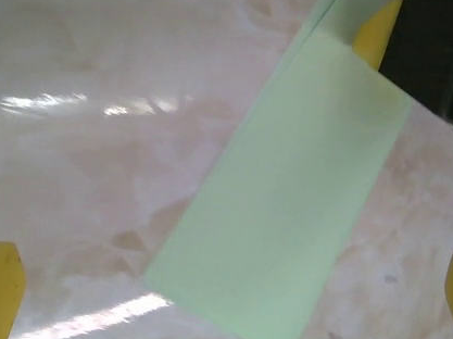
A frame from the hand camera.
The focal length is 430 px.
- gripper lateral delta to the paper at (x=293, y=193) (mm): 29 to the right
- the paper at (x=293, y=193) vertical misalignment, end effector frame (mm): 60 down
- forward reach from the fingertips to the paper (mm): 106
